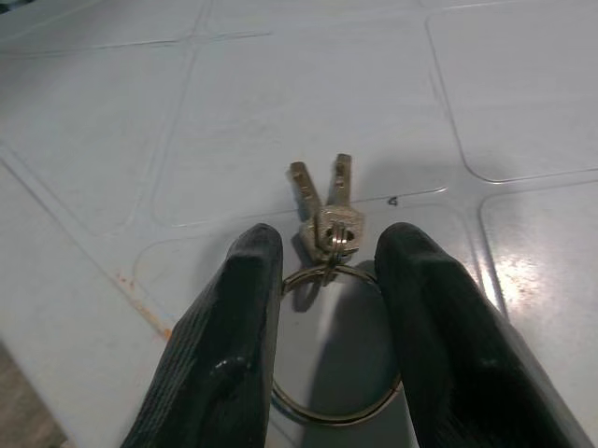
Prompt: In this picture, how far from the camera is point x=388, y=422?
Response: It's about 3.3 inches away.

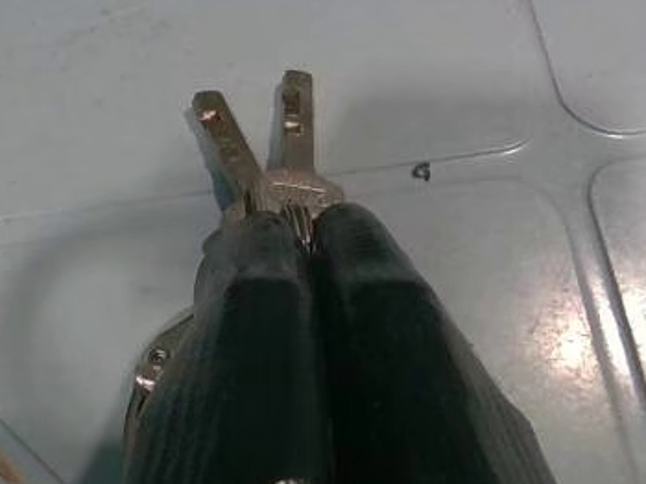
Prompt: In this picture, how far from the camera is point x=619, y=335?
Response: It's about 4.3 inches away.

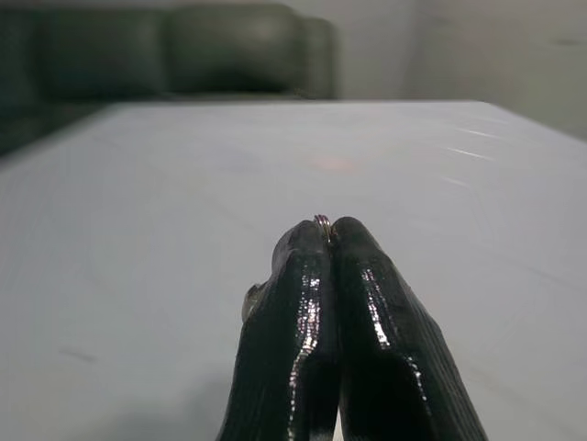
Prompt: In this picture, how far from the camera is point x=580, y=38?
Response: It's about 33.0 inches away.

